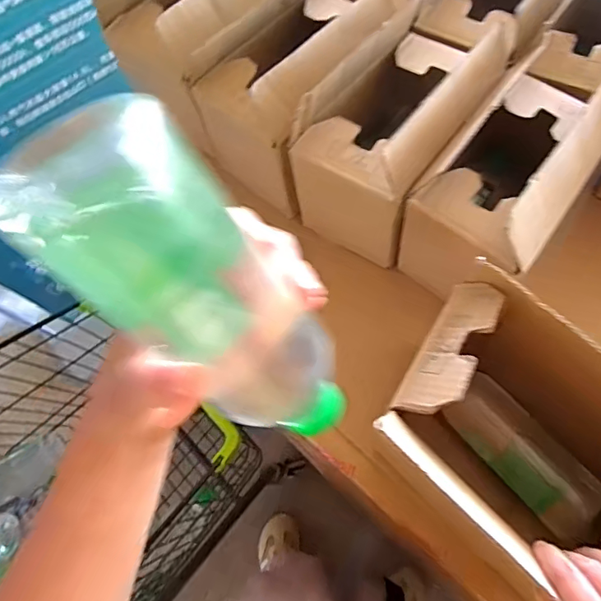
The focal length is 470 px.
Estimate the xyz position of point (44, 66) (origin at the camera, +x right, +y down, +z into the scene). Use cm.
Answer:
(-44.9, -42.1, 84.7)

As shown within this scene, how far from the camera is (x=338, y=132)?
18.76 inches

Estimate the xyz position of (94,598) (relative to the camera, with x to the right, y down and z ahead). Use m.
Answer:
(-0.112, 0.163, 0.299)

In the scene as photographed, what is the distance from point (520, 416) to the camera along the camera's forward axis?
18.73 inches

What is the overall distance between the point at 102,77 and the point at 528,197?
873 mm

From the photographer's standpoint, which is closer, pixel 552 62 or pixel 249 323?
pixel 249 323

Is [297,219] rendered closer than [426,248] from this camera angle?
No

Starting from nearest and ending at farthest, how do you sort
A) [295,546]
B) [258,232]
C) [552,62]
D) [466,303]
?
[258,232], [466,303], [552,62], [295,546]

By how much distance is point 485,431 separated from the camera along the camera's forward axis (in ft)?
1.639

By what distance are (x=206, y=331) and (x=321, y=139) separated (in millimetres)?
312

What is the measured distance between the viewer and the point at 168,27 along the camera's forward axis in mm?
489

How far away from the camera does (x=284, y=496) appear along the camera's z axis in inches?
46.71

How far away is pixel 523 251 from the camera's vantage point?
40.1cm

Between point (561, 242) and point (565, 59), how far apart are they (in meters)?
0.247

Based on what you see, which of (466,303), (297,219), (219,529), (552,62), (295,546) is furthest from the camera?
(295,546)

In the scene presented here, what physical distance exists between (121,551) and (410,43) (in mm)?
545

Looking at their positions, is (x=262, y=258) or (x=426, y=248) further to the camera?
(x=426, y=248)

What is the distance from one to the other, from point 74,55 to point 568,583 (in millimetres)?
1015

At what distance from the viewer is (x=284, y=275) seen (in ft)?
0.771

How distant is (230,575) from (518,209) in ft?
3.663

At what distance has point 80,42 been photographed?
84.7 cm

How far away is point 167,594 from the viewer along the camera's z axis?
35.94 inches

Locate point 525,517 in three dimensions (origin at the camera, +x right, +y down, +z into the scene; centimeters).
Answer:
(22.4, 21.1, 46.8)
